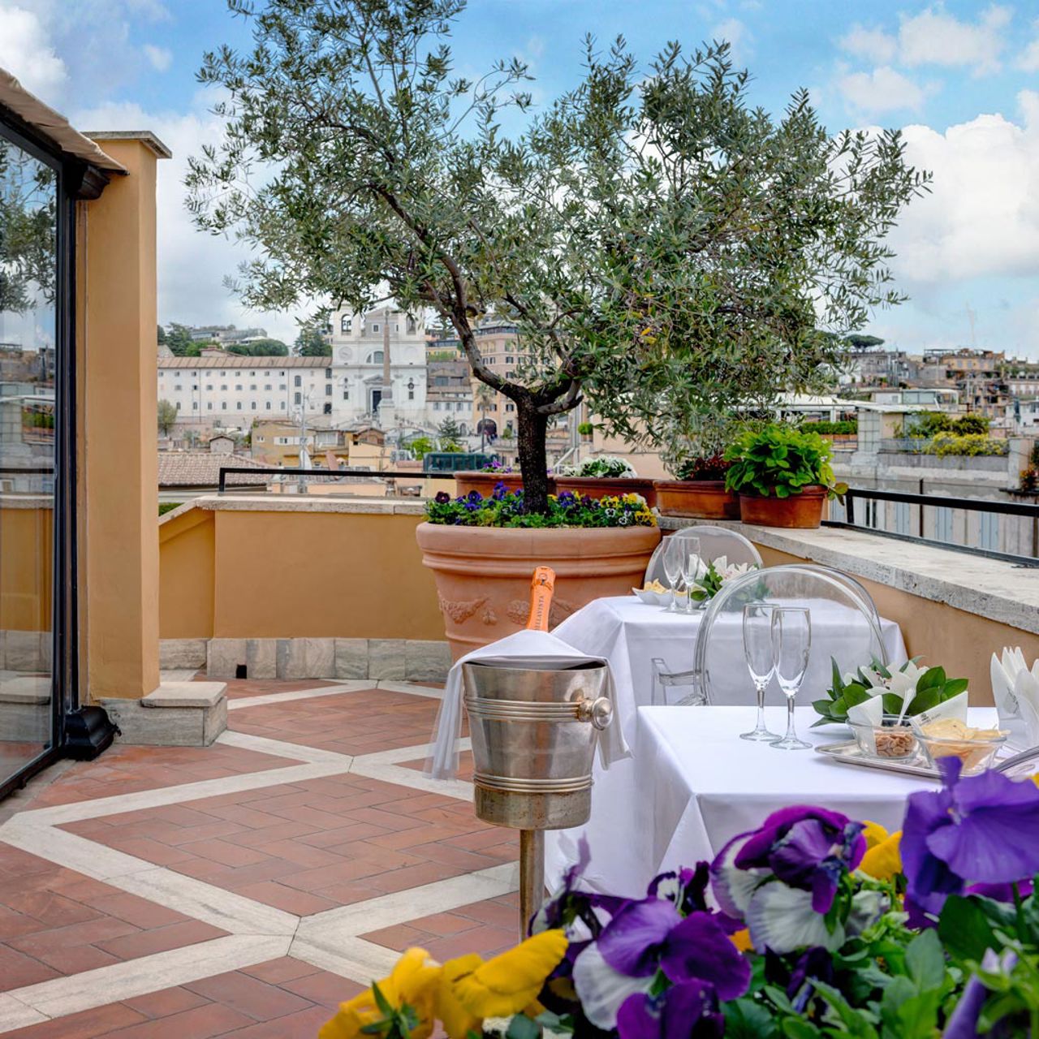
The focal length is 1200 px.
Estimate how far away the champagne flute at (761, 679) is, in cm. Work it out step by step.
Edge pixels: (759, 602), (759, 741)
Actual size ≈ 23.5 cm
Size in pixels = 741 - 602 = 139 px
Distance = focal length × actual size / size in pixels = 1200 × 23.5 / 139 = 202.9 cm
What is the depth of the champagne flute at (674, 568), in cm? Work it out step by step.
Edge pixels: (674, 534), (672, 611)
Actual size ≈ 26.3 cm
Size in pixels = √((674 - 672)² + (611 - 534)²) = 77 px
Distance = focal length × actual size / size in pixels = 1200 × 26.3 / 77 = 409.9 cm
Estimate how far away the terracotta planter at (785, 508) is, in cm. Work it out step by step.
Edge pixels: (740, 514), (824, 505)
Actual size ≈ 36.2 cm
Size in pixels = √((824 - 740)² + (514 - 505)²) = 84 px
Distance = focal length × actual size / size in pixels = 1200 × 36.2 / 84 = 517.1 cm
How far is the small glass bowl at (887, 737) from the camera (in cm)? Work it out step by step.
Edge pixels: (854, 737), (915, 737)
Actual size ≈ 9.6 cm
Size in pixels = 915 - 854 = 61 px
Distance = focal length × actual size / size in pixels = 1200 × 9.6 / 61 = 188.9 cm
